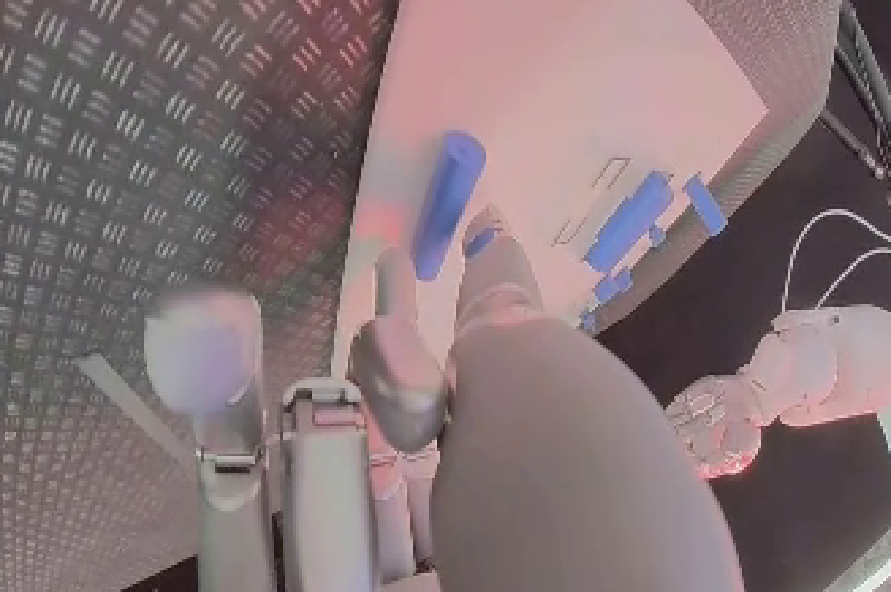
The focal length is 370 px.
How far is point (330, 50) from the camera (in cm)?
7.2
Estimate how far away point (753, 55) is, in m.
0.172
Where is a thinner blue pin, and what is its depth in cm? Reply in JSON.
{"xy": [460, 161], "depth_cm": 10.4}
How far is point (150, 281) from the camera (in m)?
0.084
